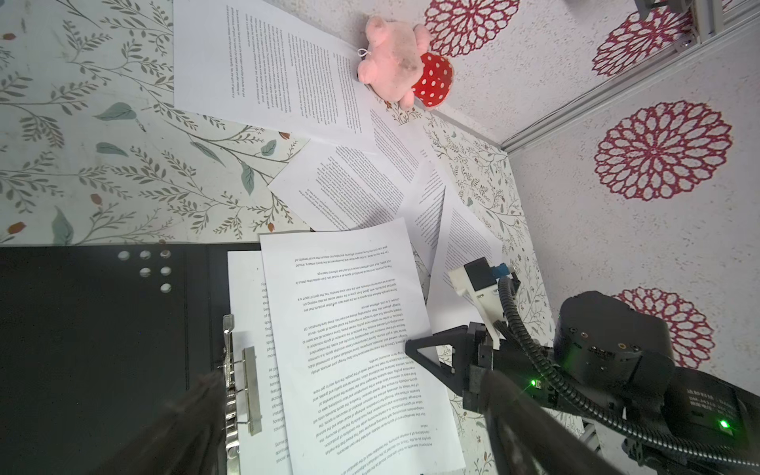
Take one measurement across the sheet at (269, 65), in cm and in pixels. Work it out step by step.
Real size ≈ 29.9 cm
Edges: (173, 43), (366, 88)
Size in the image = √((366 - 173)² + (88 - 43)²) = 198 px
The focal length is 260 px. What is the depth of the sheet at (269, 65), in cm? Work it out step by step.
Depth = focal length × real size / size in the image = 260 × 29.9 / 198 = 39.3 cm
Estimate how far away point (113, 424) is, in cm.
20.2
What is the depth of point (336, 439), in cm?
29.4
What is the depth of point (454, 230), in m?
0.540
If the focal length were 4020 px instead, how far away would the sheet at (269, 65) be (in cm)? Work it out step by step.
Depth = focal length × real size / size in the image = 4020 × 29.9 / 198 = 607.1 cm
